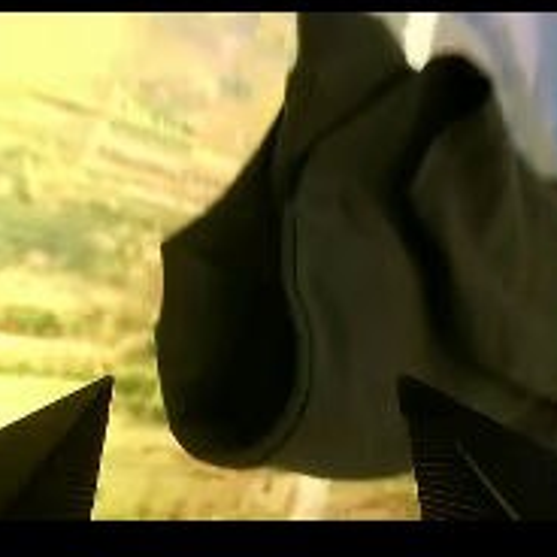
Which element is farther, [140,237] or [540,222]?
[540,222]

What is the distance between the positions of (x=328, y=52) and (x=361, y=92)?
25mm

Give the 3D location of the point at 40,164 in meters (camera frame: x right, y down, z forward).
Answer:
(-0.069, -0.033, 0.209)

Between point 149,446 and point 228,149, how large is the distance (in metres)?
0.10

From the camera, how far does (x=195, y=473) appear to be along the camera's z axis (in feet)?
0.81

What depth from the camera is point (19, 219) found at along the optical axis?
0.674 feet

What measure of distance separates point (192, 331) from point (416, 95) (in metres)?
0.15

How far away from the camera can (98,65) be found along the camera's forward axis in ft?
0.72

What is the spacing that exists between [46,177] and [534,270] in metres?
0.25

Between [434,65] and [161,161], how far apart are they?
0.15m

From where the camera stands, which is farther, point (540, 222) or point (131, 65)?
point (540, 222)

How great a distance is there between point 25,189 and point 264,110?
0.09m

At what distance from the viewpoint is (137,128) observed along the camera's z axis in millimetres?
228

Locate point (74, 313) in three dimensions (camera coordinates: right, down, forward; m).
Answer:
(-0.062, 0.011, 0.217)

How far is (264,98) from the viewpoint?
26.1 cm

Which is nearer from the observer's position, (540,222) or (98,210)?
(98,210)

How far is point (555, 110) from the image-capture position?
0.38 m

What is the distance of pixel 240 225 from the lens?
0.26 meters

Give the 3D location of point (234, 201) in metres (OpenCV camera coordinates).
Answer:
(-0.015, -0.027, 0.253)

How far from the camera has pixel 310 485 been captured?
0.28 metres

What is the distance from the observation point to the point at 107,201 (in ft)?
0.73
